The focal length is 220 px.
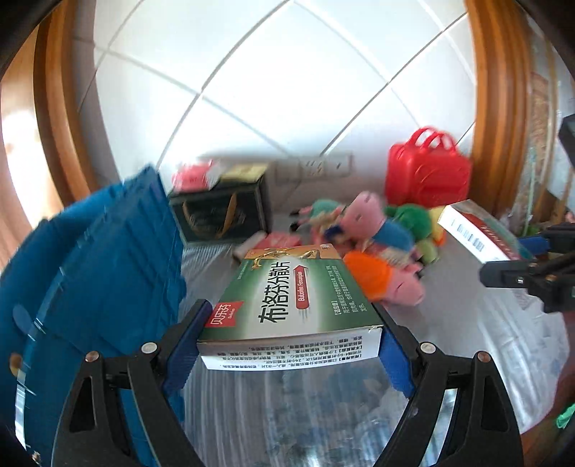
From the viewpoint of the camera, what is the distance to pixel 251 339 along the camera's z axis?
91mm

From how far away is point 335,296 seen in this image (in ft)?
0.395

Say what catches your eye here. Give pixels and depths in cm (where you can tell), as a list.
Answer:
- Tylenol box (477, 230)
- blue crate (107, 272): 17.6 cm
- green ibuprofen box (297, 298): 12.2 cm

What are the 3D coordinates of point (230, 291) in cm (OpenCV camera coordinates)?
(-3.5, 3.0, 13.5)

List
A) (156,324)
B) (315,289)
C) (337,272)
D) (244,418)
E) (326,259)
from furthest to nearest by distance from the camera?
(244,418)
(156,324)
(326,259)
(337,272)
(315,289)

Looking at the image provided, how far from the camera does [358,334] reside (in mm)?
91

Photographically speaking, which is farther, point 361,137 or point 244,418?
point 361,137

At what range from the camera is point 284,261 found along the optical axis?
178 mm

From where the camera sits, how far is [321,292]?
0.415ft

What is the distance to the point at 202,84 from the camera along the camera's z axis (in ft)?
1.583

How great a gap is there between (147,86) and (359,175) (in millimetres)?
778

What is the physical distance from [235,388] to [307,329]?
0.325m

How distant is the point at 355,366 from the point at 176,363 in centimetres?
35.3

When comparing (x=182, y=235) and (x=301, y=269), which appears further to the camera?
(x=182, y=235)

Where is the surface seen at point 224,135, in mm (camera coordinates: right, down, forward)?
(-188, -326, 594)

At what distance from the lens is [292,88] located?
536 mm

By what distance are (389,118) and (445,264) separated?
1.675 feet

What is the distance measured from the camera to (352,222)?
1.530 ft
